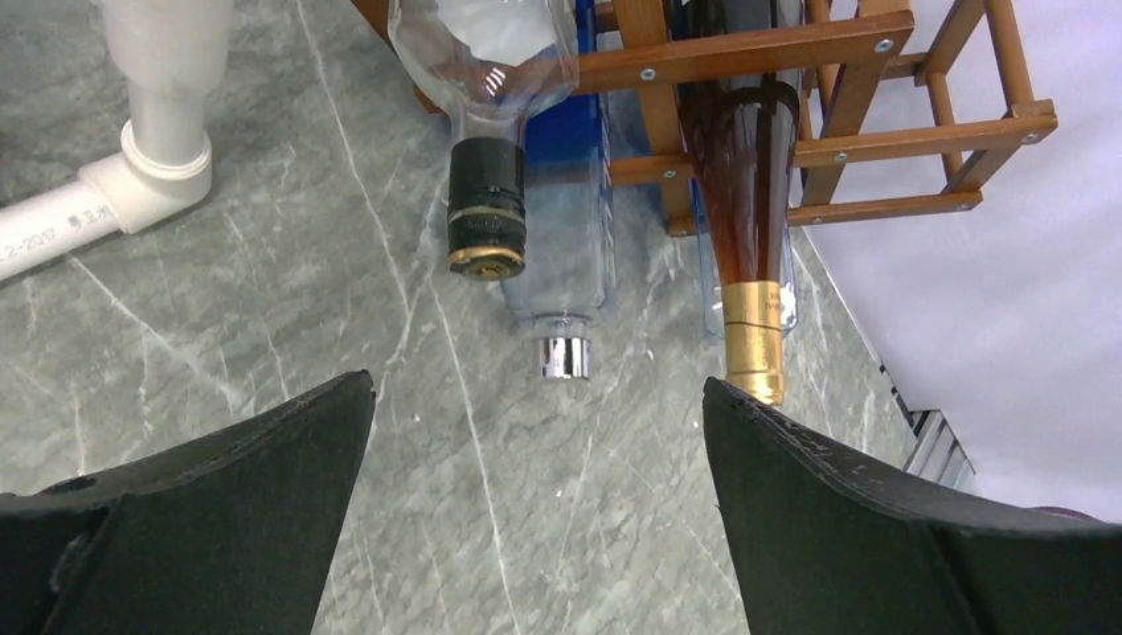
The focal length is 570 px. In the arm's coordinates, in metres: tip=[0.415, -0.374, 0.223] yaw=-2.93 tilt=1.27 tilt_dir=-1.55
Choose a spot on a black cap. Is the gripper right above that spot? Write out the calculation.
Black cap: pixel (488, 159)
Where the gripper would land: (353, 450)
Error right in the picture ≈ -0.001 m
Error up in the picture ≈ 0.091 m
Picture right, in the arm's axes = (cos(yaw), sin(yaw)) = (cos(-2.93), sin(-2.93)) = (-0.978, -0.210)
Picture up, in the arm's axes = (-sin(yaw), cos(yaw)) = (0.210, -0.978)
Move = error right * picture right + error up * picture up = -0.001 * (-0.978, -0.210) + 0.091 * (0.210, -0.978) = (0.020, -0.089) m
New position = tip + move = (0.415, -0.374) + (0.020, -0.089) = (0.435, -0.463) m
Length of the move = sqrt(0.020^2 + (-0.089)^2) = 0.091 m
Lined up (within 0.02 m)? 0.091 >= 0.02, so no
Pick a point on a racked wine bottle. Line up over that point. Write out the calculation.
Racked wine bottle: pixel (737, 109)
Where the gripper would land: (353, 450)
Error right in the picture ≈ 0.136 m
Error up in the picture ≈ 0.172 m
Picture right, in the arm's axes = (cos(yaw), sin(yaw)) = (cos(-2.93), sin(-2.93)) = (-0.978, -0.210)
Picture up, in the arm's axes = (-sin(yaw), cos(yaw)) = (0.210, -0.978)
Move = error right * picture right + error up * picture up = 0.136 * (-0.978, -0.210) + 0.172 * (0.210, -0.978) = (-0.097, -0.197) m
New position = tip + move = (0.415, -0.374) + (-0.097, -0.197) = (0.318, -0.571) m
Length of the move = sqrt((-0.097)^2 + (-0.197)^2) = 0.220 m
Lined up before moving (within 0.02 m)? 0.220 >= 0.02, so no
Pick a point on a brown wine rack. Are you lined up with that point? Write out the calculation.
Brown wine rack: pixel (847, 49)
Where the gripper would land: (353, 450)
Error right in the picture ≈ 0.142 m
Error up in the picture ≈ 0.168 m
Picture right, in the arm's axes = (cos(yaw), sin(yaw)) = (cos(-2.93), sin(-2.93)) = (-0.978, -0.210)
Picture up, in the arm's axes = (-sin(yaw), cos(yaw)) = (0.210, -0.978)
Move = error right * picture right + error up * picture up = 0.142 * (-0.978, -0.210) + 0.168 * (0.210, -0.978) = (-0.104, -0.194) m
New position = tip + move = (0.415, -0.374) + (-0.104, -0.194) = (0.311, -0.568) m
Length of the move = sqrt((-0.104)^2 + (-0.194)^2) = 0.220 m
Lined up (within 0.02 m)? 0.220 >= 0.02, so no
